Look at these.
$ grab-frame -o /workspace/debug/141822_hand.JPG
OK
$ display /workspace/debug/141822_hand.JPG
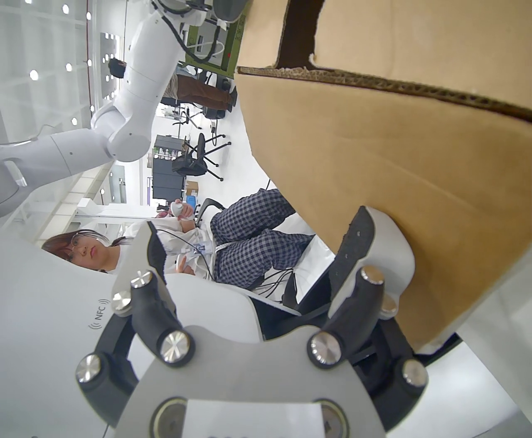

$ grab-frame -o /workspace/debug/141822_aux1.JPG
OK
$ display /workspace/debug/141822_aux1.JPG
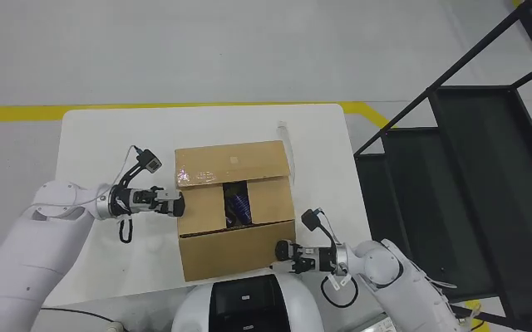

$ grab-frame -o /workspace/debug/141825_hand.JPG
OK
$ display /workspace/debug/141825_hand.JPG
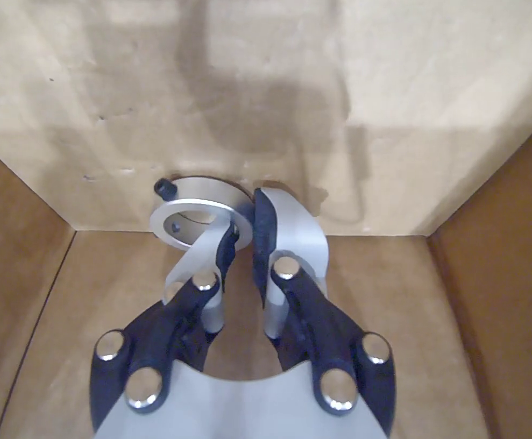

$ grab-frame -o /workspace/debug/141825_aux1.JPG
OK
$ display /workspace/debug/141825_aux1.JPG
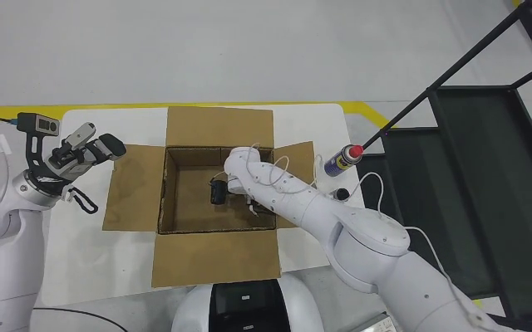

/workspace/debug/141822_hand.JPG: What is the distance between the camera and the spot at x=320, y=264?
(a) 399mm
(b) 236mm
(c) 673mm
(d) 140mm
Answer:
(c)
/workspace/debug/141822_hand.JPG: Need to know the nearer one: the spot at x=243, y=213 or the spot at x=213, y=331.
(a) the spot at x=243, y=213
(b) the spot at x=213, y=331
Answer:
(b)
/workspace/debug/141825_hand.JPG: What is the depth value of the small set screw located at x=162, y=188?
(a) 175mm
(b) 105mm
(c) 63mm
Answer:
(b)
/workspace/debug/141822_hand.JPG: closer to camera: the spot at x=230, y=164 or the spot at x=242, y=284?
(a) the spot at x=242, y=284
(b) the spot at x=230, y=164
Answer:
(a)
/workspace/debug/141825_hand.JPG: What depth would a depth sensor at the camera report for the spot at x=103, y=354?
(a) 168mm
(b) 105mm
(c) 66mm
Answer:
(c)
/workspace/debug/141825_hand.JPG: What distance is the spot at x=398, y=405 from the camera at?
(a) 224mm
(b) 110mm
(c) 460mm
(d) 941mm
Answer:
(b)
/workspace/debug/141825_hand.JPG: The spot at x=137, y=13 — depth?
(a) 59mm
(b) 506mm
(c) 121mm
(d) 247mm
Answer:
(a)
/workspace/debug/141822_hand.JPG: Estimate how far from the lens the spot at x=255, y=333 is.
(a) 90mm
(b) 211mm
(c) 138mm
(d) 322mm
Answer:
(d)
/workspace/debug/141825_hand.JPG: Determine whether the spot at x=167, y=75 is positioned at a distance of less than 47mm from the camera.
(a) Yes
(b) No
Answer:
(b)
